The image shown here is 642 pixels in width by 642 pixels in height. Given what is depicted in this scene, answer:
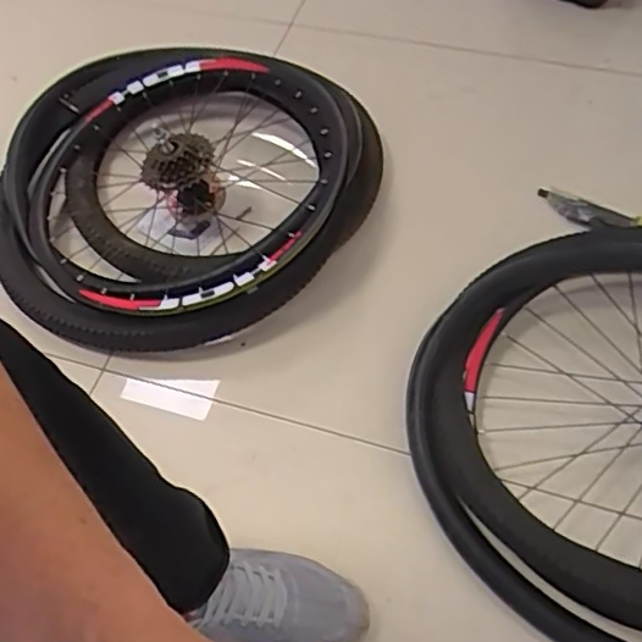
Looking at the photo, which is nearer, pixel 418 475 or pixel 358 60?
pixel 418 475

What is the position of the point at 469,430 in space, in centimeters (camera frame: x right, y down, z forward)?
(16.9, 12.5, 80.3)

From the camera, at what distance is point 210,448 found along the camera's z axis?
33.05 inches

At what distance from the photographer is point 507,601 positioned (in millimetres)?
728

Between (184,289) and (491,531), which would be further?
(184,289)

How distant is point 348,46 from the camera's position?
1.38 meters

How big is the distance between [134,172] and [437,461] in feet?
2.03

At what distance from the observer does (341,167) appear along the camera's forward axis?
96.0 cm

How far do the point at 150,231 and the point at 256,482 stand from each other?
45.6 cm

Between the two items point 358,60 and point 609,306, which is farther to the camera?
point 358,60

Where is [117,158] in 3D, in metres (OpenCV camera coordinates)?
(-0.319, -0.256, 1.079)

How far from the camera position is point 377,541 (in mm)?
760

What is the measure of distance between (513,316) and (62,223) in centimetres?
67.0

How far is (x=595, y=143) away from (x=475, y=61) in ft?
1.07

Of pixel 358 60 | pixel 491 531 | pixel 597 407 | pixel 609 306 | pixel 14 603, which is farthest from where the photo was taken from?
pixel 358 60

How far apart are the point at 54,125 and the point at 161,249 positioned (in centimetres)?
29.7

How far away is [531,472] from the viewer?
0.82 m

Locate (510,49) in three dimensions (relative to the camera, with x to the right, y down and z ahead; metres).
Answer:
(0.347, -0.498, 1.307)

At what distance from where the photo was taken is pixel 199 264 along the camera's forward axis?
3.187 ft

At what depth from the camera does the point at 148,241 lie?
105.6cm

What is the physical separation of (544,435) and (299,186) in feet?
1.52

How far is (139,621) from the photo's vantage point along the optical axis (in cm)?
22.9

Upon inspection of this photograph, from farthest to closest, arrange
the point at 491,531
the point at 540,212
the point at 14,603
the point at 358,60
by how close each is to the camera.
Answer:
the point at 358,60 → the point at 540,212 → the point at 491,531 → the point at 14,603
